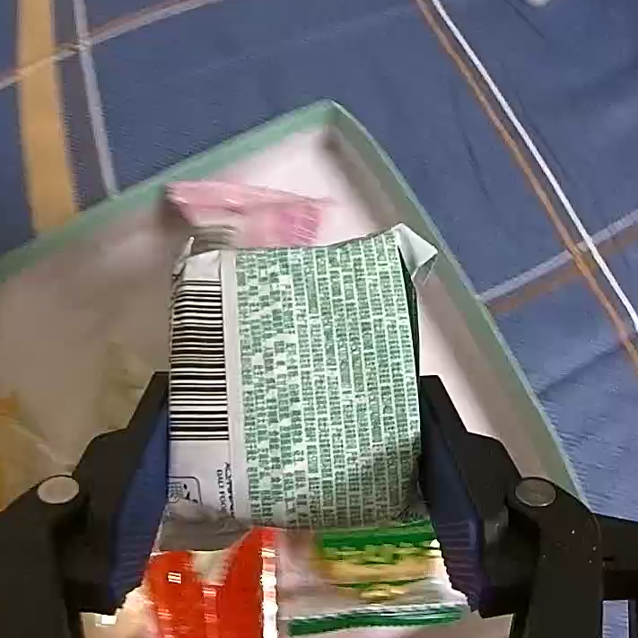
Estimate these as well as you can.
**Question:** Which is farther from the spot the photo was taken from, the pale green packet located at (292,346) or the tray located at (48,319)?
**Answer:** tray

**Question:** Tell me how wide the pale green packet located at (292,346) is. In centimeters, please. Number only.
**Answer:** 4.8

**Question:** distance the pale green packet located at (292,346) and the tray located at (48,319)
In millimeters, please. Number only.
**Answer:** 179

